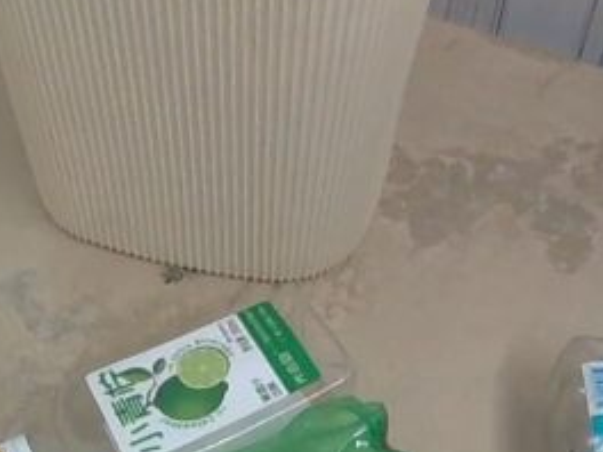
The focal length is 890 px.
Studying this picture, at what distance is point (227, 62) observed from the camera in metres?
0.379

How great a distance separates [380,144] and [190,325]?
0.139m

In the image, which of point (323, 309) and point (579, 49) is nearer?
point (323, 309)

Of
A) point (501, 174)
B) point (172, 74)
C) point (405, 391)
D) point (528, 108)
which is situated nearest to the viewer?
point (172, 74)

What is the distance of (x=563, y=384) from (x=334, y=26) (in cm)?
20.1

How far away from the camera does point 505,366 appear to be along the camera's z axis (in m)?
0.468

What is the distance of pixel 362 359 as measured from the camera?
1.535 ft

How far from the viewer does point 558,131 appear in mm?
606

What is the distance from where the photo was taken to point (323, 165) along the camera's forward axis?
42.6 cm

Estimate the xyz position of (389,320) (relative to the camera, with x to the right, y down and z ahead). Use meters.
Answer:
(0.048, 0.050, 0.485)

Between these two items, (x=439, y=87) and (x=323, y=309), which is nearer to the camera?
(x=323, y=309)

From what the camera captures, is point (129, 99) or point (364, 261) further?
point (364, 261)

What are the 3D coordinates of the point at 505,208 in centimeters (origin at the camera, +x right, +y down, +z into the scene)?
(12.8, -1.1, 55.0)

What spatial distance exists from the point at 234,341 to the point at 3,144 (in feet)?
0.785

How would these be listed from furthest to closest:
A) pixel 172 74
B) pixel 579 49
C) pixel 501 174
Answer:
pixel 579 49, pixel 501 174, pixel 172 74

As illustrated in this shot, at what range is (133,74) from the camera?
0.394 meters

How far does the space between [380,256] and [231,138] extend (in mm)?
142

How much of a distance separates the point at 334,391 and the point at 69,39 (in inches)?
7.69

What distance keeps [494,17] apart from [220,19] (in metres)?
0.454

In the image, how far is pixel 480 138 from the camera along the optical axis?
0.598 metres

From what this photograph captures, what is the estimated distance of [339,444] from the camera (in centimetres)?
37.1

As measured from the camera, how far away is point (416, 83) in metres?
0.636

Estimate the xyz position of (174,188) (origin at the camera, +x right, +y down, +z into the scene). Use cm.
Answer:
(-6.2, -1.9, 44.6)
